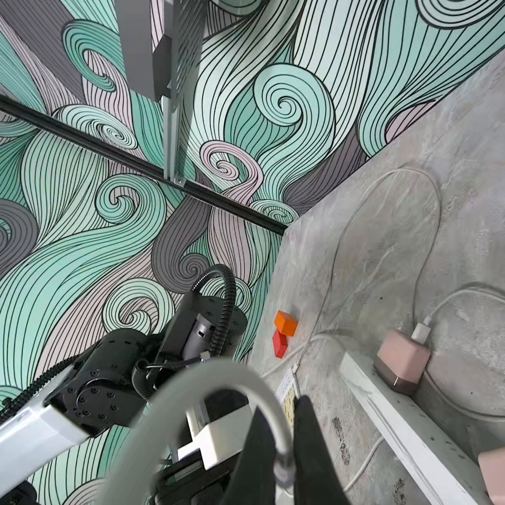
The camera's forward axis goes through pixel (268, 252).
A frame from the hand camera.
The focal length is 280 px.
**Question:** In the camera frame (x right, y down, z forward), what are the coordinates of the white power strip if the origin is placed at the point where the gripper's fingertips meet? Use mm.
**Answer:** (93, 77, 139)

**Question:** vector from the fingertips to the pink charger, camera axes (x right, y down, z forward), in mm?
**Answer:** (112, 47, 171)

